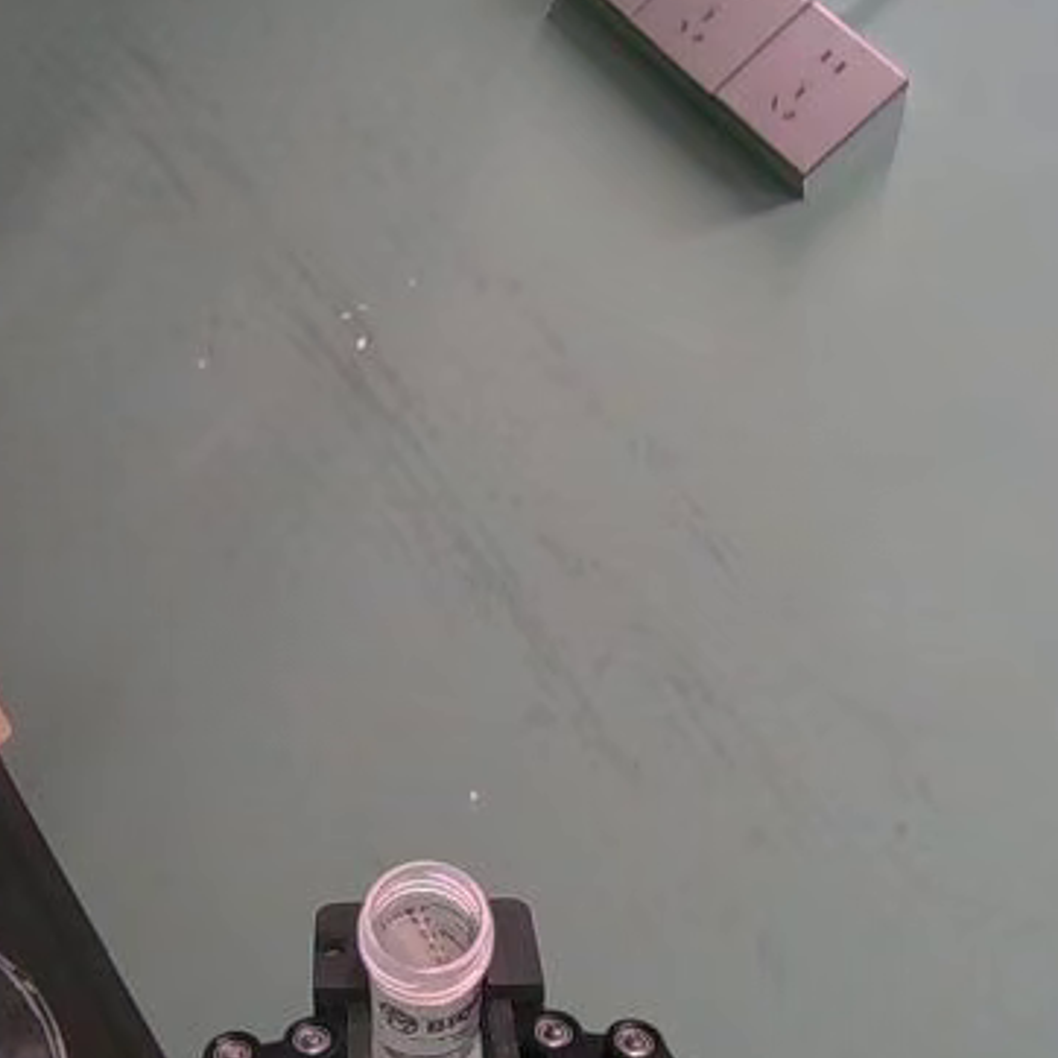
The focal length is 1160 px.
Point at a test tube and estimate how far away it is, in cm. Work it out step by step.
Pixel: (425, 925)
Edge pixels: (366, 965), (486, 965)
Span in pixels = 486 − 366 = 120 px
True span ≈ 1.5 cm
Depth = focal length × true span ÷ span in pixels = 1160 × 1.5 ÷ 120 = 14.5 cm
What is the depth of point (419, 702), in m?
0.802
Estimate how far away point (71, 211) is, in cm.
97.4
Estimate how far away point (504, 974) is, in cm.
14.3
